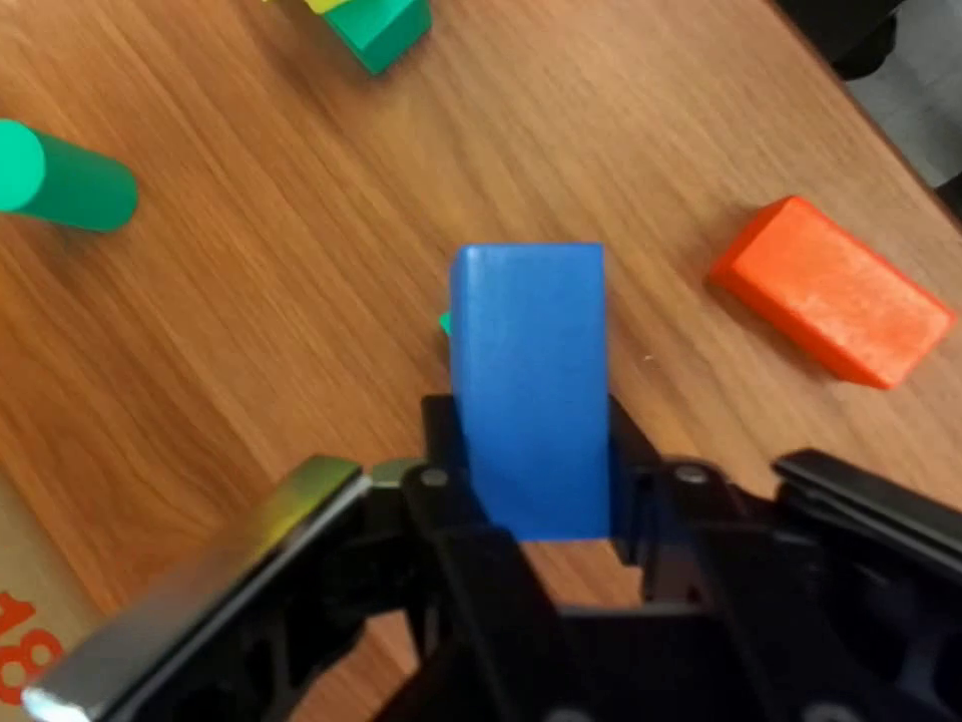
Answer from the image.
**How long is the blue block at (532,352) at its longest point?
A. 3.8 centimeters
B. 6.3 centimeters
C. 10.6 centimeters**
B

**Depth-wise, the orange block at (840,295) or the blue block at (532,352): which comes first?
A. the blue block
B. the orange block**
A

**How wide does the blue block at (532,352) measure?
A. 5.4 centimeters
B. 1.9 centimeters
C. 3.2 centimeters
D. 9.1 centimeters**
C

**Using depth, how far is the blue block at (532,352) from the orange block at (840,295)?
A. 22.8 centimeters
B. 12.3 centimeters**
B

